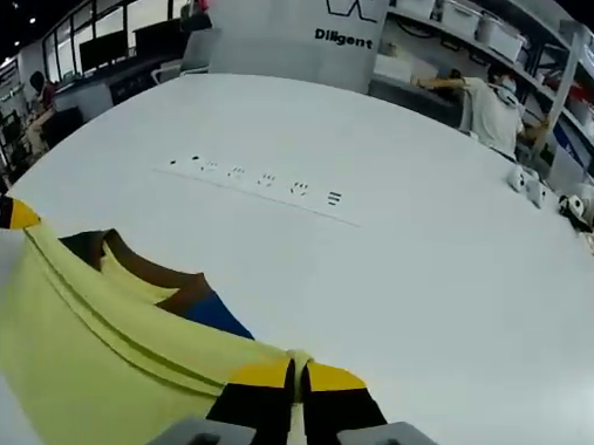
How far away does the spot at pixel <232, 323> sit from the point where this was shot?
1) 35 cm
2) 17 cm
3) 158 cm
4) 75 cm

2

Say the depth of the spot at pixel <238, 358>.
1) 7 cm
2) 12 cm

2

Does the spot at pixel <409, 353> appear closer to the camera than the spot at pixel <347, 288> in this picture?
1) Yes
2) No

1

